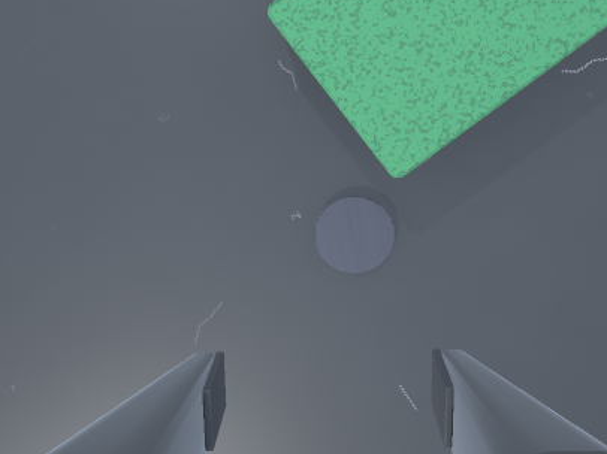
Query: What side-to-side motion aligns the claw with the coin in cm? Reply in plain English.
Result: I need to move sideways to line up with the coin, and the move is 0.9cm right.
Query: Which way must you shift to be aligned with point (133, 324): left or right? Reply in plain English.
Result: In the photo, point (133, 324) is found to the left of the gripper.
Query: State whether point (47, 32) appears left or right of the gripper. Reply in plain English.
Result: Relative to my fingers, point (47, 32) is on my left.
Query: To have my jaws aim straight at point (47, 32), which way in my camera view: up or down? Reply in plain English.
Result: As shown by the wrist cam, the gripper reaches point (47, 32) in aim by moving up.
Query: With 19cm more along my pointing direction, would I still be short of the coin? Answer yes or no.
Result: no
